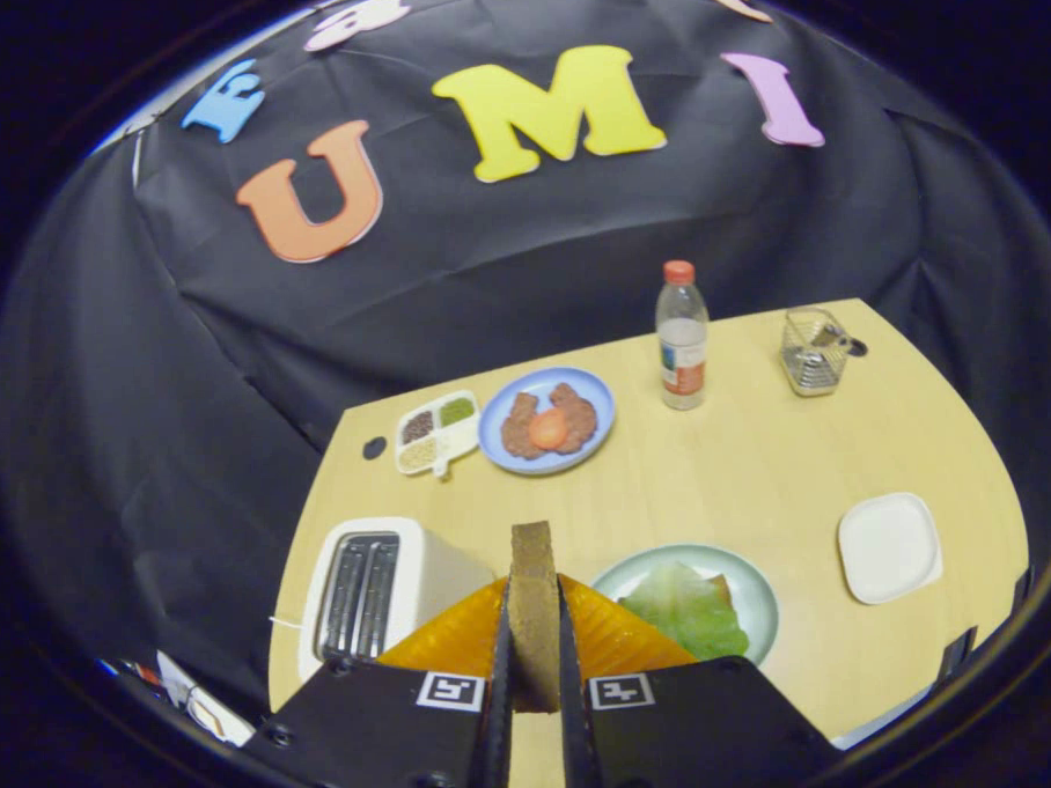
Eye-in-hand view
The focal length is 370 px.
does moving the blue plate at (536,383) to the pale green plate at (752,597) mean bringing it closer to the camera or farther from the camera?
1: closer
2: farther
1
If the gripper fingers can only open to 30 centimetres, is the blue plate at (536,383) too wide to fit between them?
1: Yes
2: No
2
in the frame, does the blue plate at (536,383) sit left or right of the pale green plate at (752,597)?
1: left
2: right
1
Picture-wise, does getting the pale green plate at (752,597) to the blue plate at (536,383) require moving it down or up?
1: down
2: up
2
